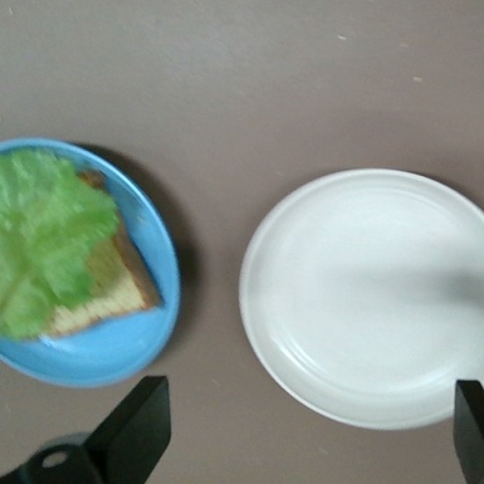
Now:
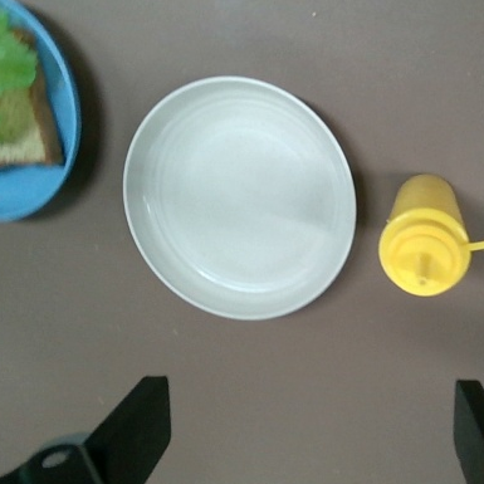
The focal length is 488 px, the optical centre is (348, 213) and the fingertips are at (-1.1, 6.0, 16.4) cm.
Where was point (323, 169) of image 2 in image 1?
[462, 242]
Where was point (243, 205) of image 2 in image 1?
[377, 301]
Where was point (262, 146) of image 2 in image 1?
[388, 234]
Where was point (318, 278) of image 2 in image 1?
out of view
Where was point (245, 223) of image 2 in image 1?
[384, 319]
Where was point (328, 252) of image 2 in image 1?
out of view
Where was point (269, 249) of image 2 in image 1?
[416, 341]
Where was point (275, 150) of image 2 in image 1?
[404, 235]
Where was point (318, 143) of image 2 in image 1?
[452, 217]
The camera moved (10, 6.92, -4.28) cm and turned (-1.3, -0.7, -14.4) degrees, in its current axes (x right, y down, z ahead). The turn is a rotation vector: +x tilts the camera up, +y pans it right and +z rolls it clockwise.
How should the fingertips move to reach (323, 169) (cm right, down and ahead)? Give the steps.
Match in image 1: (462, 242)
Lens distortion: small
With the camera's turn undone = (462, 242) rotated by (1.3, 0.7, 14.4) degrees = (459, 259)
Disparity in x = 459 - 323 = 136 px
Pixels from centre = 459 - 348 = 111 px
Depth = (focal length * move right - pixels from centre * move ahead) / disparity = (488 * 10 - 111 * (-4.28)) / 136 = (4880 - (-475.08)) / 136 = 5355.08 / 136 = 39.4 cm
Right of the camera = (x - centre x) * depth / focal length = (323 - 348) * 39.4 / 488 = -2.0 cm
Down from the camera = (y - centre y) * depth / focal length = (169 - 213) * 39.4 / 488 = -3.6 cm
Offset = (right, down, depth) - fingertips = (-2.0, -3.6, 39.4) - (-1.1, 6.0, 16.4) = (-0.9, -9.6, 23.0) cm
Would closing now pinch that exact spot? no
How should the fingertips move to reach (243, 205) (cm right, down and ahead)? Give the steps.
Match in image 1: (377, 301)
Lens distortion: small
With the camera's turn undone = (377, 301) rotated by (1.3, 0.7, 14.4) degrees = (361, 295)
Disparity in x = 361 - 243 = 118 px
Pixels from centre = 361 - 348 = 13 px
Depth = (focal length * move right - pixels from centre * move ahead) / disparity = (488 * 10 - 13 * (-4.28)) / 118 = (4880 - (-55.64)) / 118 = 4935.64 / 118 = 41.8 cm
Right of the camera = (x - centre x) * depth / focal length = (243 - 348) * 41.8 / 488 = -9.0 cm
Down from the camera = (y - centre y) * depth / focal length = (205 - 213) * 41.8 / 488 = -0.7 cm
Offset = (right, down, depth) - fingertips = (-9.0, -0.7, 41.8) - (-1.1, 6.0, 16.4) = (-7.9, -6.7, 25.4) cm
Would closing now pinch that exact spot? no
